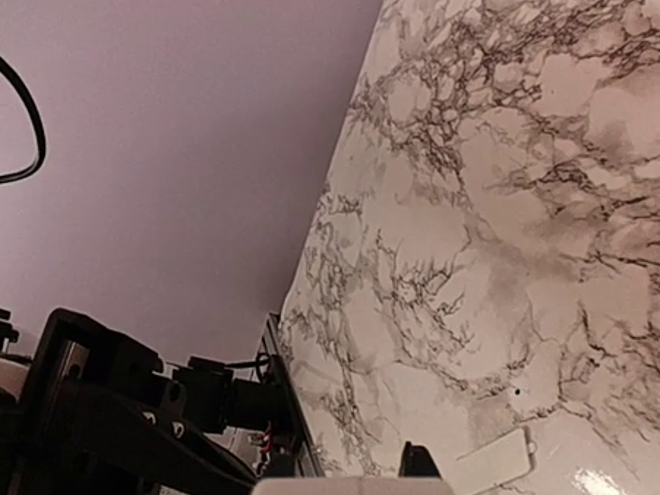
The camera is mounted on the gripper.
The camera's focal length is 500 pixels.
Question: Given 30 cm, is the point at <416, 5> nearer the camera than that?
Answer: nope

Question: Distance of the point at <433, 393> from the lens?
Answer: 31.7 cm

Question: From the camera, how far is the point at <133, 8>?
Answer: 63.8 cm

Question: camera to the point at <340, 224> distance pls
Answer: 59.4 cm

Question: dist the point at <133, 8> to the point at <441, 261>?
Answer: 58.4 cm

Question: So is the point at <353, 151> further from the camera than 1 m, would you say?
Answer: nope

